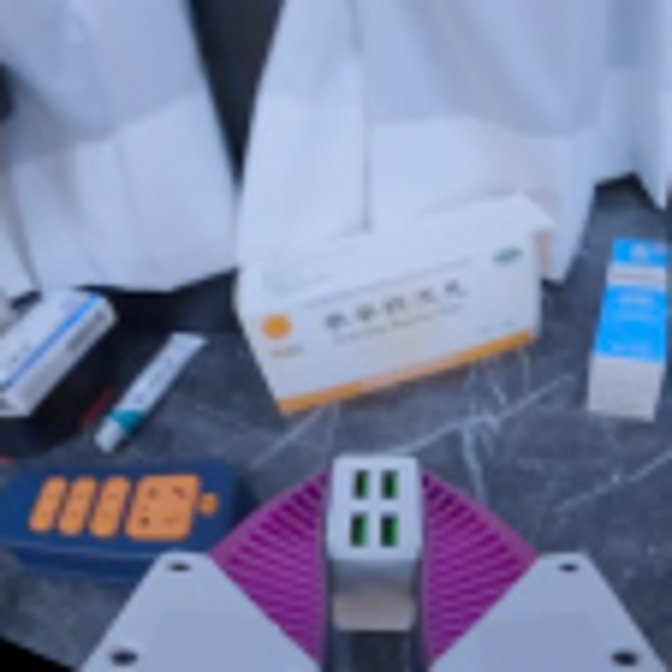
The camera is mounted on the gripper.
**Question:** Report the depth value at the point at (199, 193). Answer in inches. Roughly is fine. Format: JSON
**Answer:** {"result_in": 12}

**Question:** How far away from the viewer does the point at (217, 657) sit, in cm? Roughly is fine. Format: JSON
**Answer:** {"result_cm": 8}

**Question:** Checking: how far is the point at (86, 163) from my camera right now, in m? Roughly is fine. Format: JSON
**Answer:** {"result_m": 0.33}

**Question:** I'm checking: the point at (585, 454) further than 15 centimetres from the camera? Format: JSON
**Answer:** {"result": true}

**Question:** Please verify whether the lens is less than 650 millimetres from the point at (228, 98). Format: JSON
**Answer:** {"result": true}

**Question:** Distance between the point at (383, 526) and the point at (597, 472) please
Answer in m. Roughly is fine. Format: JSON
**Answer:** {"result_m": 0.16}

